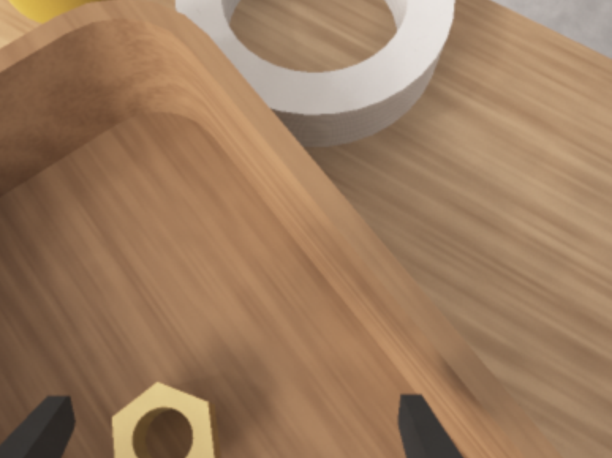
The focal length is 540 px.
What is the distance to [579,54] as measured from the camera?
25.2 centimetres

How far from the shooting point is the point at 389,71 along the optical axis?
21.7 centimetres

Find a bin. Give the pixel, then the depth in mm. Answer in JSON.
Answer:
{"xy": [113, 281], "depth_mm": 205}

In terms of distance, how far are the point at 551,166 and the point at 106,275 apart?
186mm

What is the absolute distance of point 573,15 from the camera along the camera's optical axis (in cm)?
132.8

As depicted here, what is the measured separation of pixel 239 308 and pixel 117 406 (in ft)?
0.187

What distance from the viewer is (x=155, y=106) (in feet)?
0.754

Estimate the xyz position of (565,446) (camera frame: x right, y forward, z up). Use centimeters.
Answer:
(9.3, 19.0, -7.9)

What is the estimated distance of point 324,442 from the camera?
0.185m

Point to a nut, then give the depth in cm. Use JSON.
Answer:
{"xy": [136, 447], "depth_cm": 17.2}

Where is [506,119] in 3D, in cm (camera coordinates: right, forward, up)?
(8.5, 23.9, 4.6)

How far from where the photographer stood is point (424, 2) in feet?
0.753

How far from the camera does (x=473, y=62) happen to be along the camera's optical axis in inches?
9.81

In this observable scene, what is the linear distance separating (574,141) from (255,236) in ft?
0.460

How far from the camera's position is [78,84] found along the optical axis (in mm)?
201
